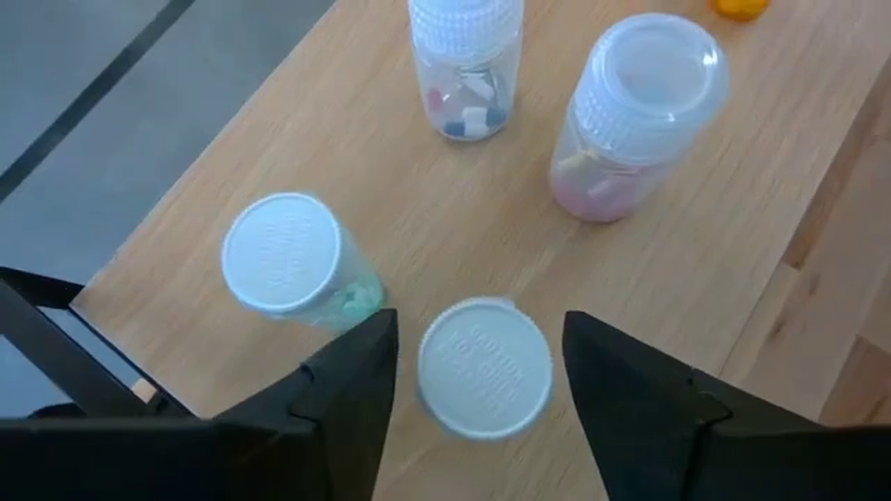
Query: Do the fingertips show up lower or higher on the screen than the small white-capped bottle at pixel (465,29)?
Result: lower
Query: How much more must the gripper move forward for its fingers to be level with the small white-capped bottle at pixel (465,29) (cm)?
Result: approximately 3.4 centimetres
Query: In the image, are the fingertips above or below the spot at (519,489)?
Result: above
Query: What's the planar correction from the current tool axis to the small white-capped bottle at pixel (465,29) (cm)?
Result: 0.6 centimetres to the left and 7.0 centimetres up
